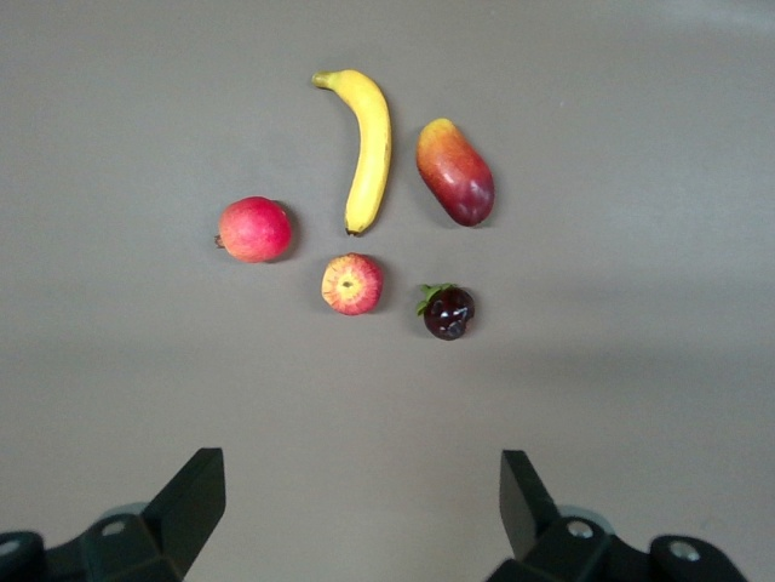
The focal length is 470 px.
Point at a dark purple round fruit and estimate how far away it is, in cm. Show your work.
Position in the image: (445, 309)
Edge pixels: (418, 304), (472, 318)
Apparent span = sqrt((472 - 418)^2 + (318 - 304)^2) = 56 px
Physical span ≈ 6.3 cm
Depth = focal length * physical span / apparent span = 470 * 6.3 / 56 = 52.9 cm
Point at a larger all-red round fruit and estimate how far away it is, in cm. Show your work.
Position in the image: (254, 224)
Edge pixels: (219, 229), (291, 229)
Apparent span = 291 - 219 = 72 px
Physical span ≈ 7.8 cm
Depth = focal length * physical span / apparent span = 470 * 7.8 / 72 = 50.9 cm
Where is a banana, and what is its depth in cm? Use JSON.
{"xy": [356, 90], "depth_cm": 51.7}
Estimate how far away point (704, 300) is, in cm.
53.5
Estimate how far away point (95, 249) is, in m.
0.60
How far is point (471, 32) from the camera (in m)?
0.53
